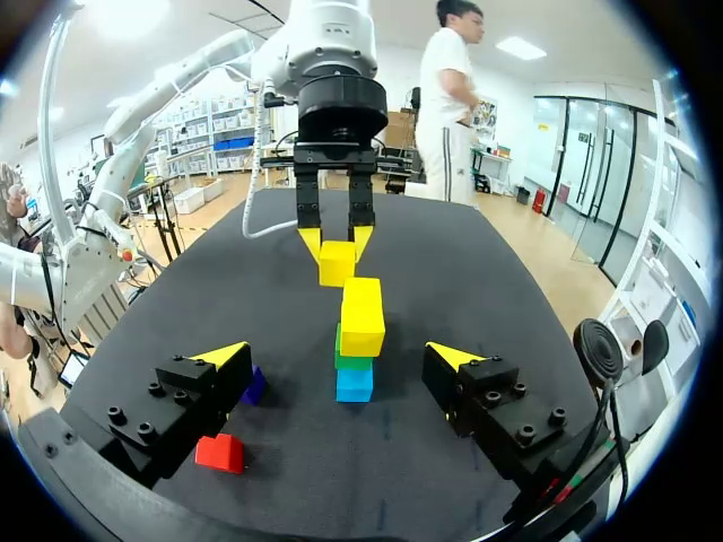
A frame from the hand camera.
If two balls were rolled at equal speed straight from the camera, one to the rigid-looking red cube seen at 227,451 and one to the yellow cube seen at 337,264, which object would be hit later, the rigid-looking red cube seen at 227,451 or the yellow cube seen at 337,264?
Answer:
the yellow cube
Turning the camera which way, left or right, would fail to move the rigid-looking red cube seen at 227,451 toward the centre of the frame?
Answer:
right
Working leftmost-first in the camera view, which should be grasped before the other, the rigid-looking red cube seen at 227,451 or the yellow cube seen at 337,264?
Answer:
the rigid-looking red cube
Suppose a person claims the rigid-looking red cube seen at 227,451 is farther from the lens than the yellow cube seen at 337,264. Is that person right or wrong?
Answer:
wrong
